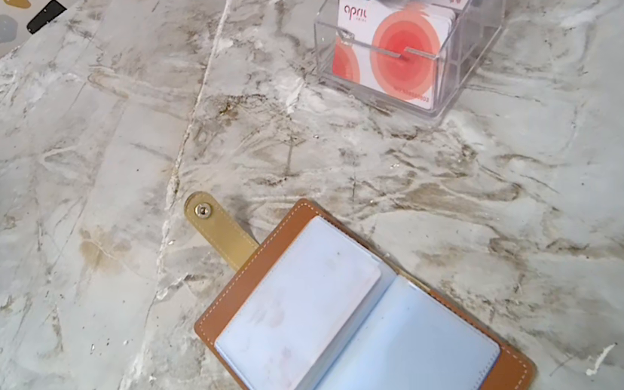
Pixel (x=130, y=258) has a depth from the camera of 36.3 cm.
In camera coordinates, pixel (x=42, y=268) has a depth of 38.6 cm.
The Euclidean distance from pixel (x=375, y=286) to pixel (x=530, y=265) measures 8.1 cm.
